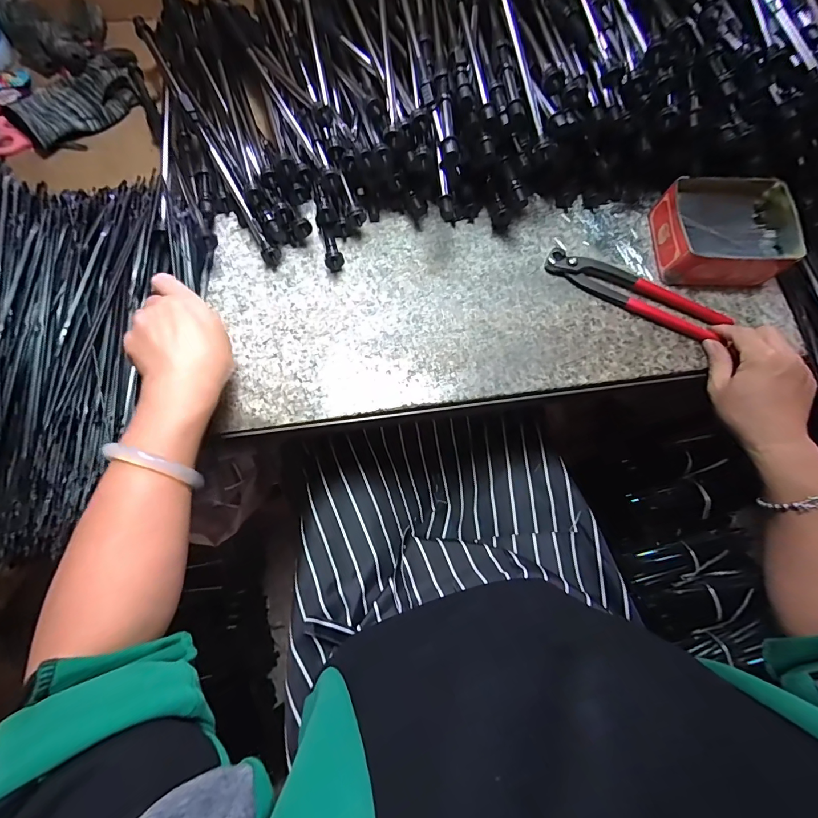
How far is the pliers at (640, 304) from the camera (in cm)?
43.0
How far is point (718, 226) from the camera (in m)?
0.402
